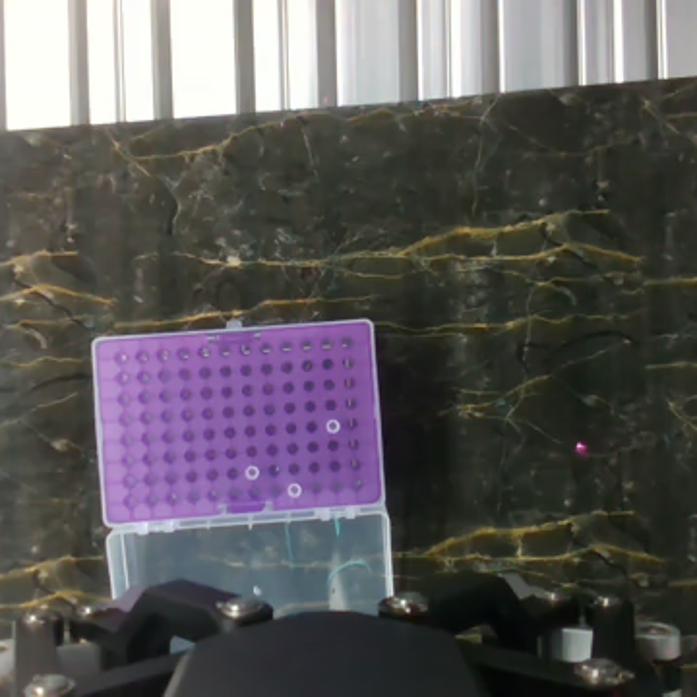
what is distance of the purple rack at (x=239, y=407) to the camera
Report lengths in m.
0.380
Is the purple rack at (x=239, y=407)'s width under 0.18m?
Yes
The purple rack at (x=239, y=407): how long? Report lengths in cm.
12.1
